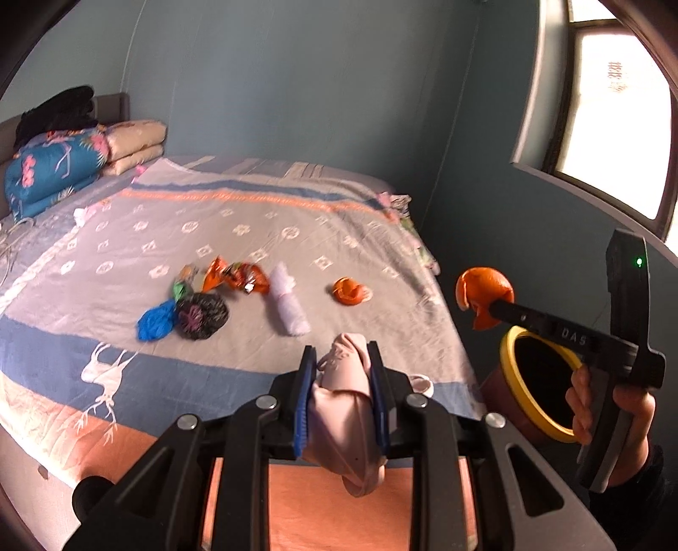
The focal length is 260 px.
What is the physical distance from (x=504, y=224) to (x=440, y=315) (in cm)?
65.7

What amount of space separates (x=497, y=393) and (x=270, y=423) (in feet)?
1.386

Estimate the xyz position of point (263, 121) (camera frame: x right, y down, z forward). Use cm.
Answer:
(-51.4, -114.4, 146.6)

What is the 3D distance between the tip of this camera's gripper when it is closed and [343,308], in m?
0.362

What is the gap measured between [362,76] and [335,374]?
5.983 feet

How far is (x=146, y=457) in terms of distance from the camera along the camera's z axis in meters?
0.046

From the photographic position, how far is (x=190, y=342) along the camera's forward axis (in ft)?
1.147

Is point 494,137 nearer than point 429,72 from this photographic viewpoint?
Yes

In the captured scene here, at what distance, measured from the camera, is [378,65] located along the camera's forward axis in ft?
3.956

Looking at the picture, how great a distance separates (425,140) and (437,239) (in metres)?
0.692

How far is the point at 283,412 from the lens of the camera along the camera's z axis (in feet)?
0.251

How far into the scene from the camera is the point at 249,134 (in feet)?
4.988

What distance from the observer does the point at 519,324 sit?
18.4 cm

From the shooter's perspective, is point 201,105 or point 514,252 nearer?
point 514,252

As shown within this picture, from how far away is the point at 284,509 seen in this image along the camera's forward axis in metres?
0.191

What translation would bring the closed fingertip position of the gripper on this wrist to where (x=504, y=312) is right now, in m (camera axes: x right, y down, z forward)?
(0.149, -0.013, 0.068)

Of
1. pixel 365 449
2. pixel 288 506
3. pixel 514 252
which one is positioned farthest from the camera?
pixel 514 252

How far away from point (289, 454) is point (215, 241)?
0.618 m

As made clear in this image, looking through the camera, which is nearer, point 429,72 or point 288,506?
point 288,506

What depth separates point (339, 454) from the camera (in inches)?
3.17

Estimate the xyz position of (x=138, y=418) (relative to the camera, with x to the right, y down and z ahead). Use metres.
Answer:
(-0.245, 0.159, 0.217)

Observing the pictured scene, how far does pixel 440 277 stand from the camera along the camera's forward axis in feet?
4.631

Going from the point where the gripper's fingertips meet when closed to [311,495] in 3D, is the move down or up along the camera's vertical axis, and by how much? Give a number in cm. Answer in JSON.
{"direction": "down", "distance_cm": 18.5}

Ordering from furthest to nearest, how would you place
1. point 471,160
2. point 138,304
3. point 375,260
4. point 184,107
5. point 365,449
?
1. point 184,107
2. point 471,160
3. point 375,260
4. point 138,304
5. point 365,449

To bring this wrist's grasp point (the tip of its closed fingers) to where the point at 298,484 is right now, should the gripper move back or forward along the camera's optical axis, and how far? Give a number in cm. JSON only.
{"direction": "forward", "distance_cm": 8.8}

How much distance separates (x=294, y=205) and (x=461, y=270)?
861 mm

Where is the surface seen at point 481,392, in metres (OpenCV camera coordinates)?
(0.259, 0.190, 0.393)
